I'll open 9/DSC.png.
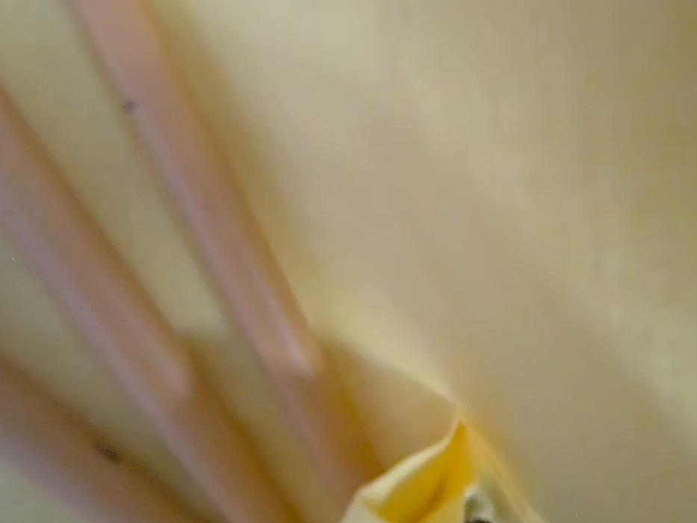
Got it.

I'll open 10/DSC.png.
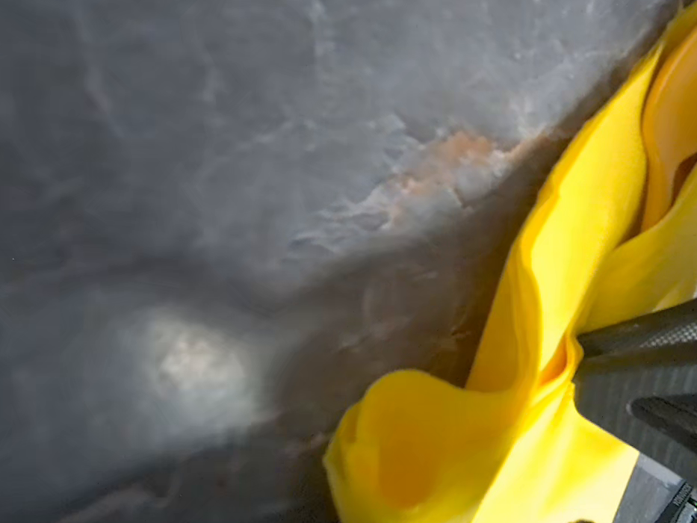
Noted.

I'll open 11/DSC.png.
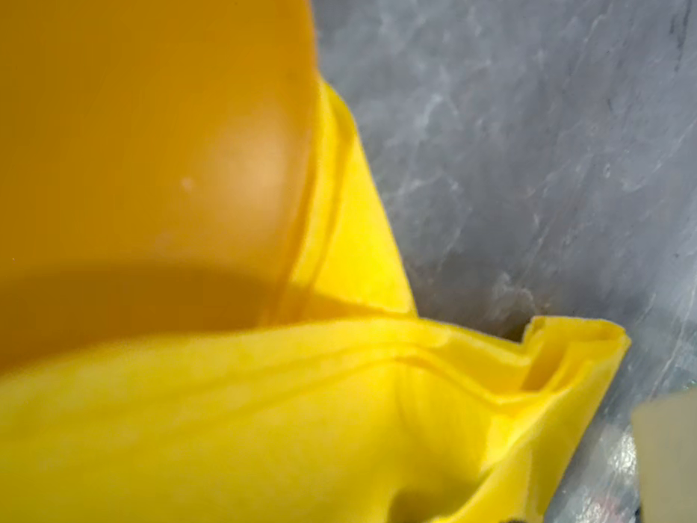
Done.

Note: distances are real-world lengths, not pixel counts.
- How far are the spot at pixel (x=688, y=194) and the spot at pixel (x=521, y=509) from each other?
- 4.6in
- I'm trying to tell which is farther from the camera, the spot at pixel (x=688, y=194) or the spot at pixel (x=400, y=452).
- the spot at pixel (x=688, y=194)
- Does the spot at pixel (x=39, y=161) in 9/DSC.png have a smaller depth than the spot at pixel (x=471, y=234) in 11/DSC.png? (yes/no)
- yes
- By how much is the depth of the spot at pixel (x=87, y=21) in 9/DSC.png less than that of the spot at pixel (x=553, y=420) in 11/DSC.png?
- 2.0in
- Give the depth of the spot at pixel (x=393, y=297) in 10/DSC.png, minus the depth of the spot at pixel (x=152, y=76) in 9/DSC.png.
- 0.8in
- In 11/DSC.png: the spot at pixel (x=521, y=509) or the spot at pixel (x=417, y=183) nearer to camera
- the spot at pixel (x=417, y=183)
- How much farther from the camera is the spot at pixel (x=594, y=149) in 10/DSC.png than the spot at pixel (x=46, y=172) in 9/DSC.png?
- 1.4in
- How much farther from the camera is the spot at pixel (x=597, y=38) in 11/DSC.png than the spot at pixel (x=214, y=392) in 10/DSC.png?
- 1.0in
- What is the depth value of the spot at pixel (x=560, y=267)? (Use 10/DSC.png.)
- 4.3in
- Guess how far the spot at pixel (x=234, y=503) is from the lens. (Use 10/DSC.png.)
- 3.1in
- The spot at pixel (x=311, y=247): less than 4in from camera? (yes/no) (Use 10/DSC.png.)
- yes
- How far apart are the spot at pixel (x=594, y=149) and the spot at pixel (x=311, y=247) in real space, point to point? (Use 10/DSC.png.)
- 2.8in
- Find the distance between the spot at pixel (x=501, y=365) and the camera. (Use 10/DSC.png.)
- 3.9in
